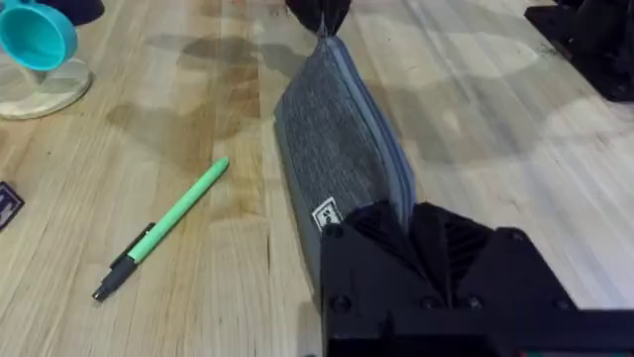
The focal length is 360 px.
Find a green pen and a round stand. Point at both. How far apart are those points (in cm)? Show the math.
Green pen: pixel (124, 266), depth ≈ 25.4 cm
Round stand: pixel (38, 93), depth ≈ 36.4 cm
Gap in the image plane ≈ 20.8 cm
Depth gap = 36.4 - 25.4 = 11.0 cm
Straight-line distance = √(gap in the image plane² + depth gap²) = √(20.8² + 11.0²) = 23.5 cm
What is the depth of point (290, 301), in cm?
25.0
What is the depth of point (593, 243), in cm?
28.5
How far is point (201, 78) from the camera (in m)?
0.40
